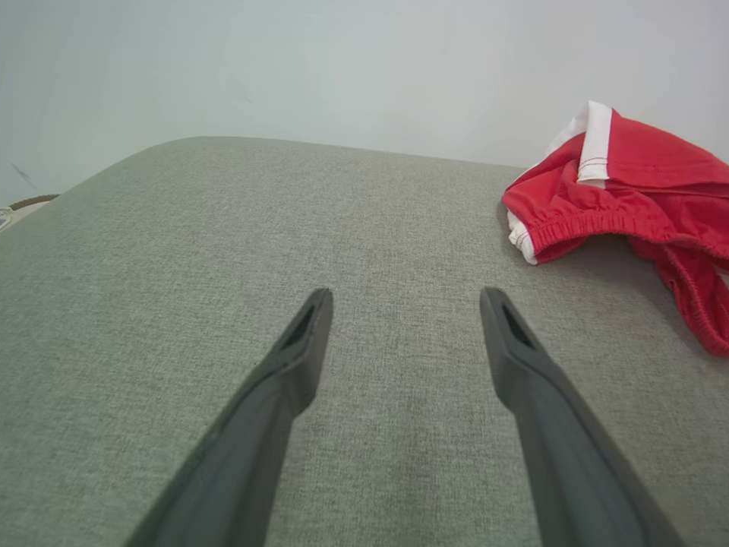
Depth to the surface at (97, 152), please. I need it in millimeters. Answer in JSON.
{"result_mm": 645}

depth from camera for the surface at (48, 144)
I need it in millimeters. Answer in JSON.
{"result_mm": 645}

Depth reading at the surface at (664, 180), in millimeters? Answer in JSON.
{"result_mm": 209}

How far away from the viewer does the surface at (430, 50) sit, in millimeters? Answer in JSON.
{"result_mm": 516}

